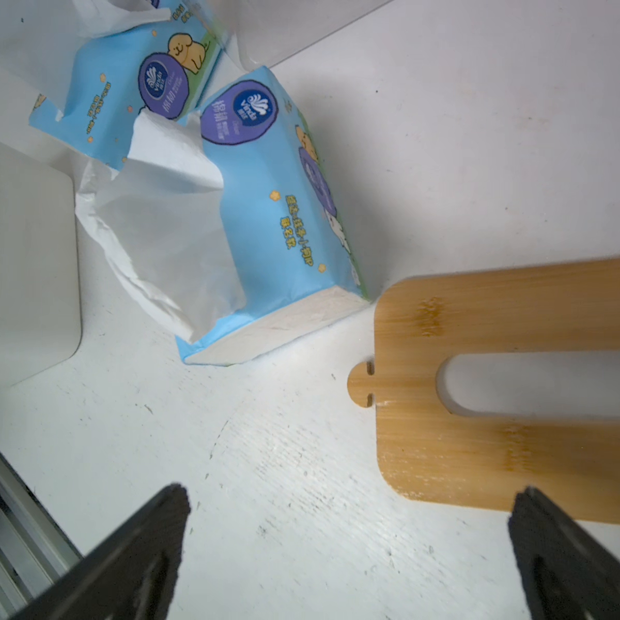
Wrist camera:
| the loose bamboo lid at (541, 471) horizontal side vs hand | right |
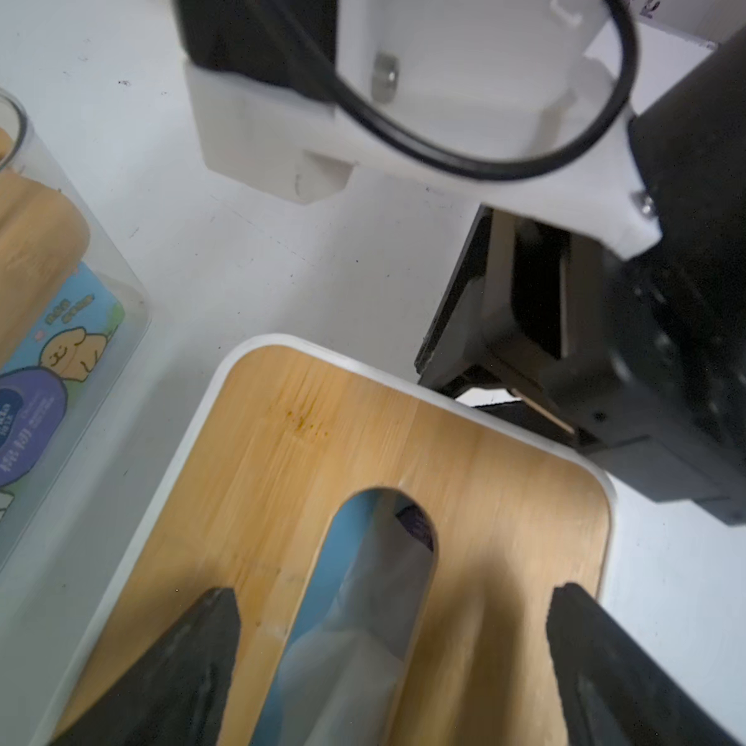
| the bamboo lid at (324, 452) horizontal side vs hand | left |
